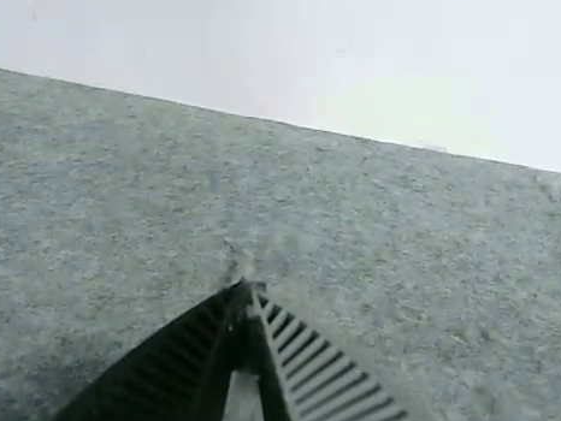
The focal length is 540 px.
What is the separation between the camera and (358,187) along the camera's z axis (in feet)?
1.31

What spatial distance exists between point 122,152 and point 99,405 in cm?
34.0

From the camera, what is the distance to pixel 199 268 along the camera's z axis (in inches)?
12.18

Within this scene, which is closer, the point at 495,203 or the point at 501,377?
the point at 501,377

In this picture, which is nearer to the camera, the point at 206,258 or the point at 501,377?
the point at 501,377

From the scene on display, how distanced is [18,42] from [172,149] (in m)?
0.20

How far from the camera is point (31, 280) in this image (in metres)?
0.29

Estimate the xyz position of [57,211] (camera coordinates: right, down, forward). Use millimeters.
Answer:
(-141, 0, 342)

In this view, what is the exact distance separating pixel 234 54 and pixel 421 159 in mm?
178

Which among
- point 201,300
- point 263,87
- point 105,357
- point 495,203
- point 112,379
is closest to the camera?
point 112,379

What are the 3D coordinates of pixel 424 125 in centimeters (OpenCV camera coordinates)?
(12.0, -7.1, 45.4)

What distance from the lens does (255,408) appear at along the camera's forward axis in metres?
0.24

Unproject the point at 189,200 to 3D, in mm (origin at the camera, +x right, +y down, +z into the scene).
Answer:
(-61, -7, 365)

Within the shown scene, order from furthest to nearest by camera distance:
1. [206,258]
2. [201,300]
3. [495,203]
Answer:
[495,203]
[206,258]
[201,300]

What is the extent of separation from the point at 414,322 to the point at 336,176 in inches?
5.84

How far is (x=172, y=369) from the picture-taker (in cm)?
9.9

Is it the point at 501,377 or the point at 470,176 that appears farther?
the point at 470,176

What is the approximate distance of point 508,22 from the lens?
0.40 meters

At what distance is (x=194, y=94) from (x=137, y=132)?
74 millimetres

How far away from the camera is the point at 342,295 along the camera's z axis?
302 mm

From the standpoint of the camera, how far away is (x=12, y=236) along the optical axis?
319mm

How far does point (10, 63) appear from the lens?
0.51 metres

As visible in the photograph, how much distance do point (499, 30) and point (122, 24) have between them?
301mm
